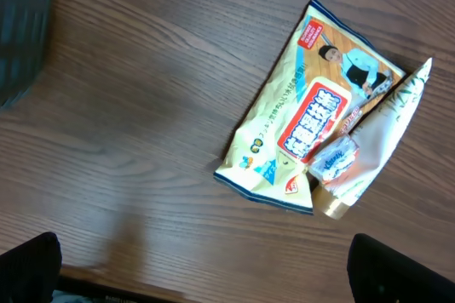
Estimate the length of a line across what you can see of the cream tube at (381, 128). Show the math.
Actual span: about 21.5 cm
Edge pixels: (325, 213), (425, 63)
Span in pixels = sqrt((425 - 325)^2 + (213 - 63)^2) = 180 px
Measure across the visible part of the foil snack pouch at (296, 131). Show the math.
Actual span: about 23.5 cm
Edge pixels: (252, 200), (359, 35)
Span in pixels = sqrt((359 - 252)^2 + (200 - 35)^2) = 197 px
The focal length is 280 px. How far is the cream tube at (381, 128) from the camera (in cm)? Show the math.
Depth = focal length * actual span / span in pixels = 280 * 21.5 / 180 = 33.4 cm
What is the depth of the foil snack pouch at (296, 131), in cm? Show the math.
Depth = focal length * actual span / span in pixels = 280 * 23.5 / 197 = 33.4 cm
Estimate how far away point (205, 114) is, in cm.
33.6
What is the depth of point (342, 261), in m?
0.439
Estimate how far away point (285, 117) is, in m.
0.331
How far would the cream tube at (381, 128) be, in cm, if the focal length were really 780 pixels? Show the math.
Depth = focal length * actual span / span in pixels = 780 * 21.5 / 180 = 93.2 cm
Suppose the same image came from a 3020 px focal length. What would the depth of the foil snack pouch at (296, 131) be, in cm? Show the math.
Depth = focal length * actual span / span in pixels = 3020 * 23.5 / 197 = 360.3 cm
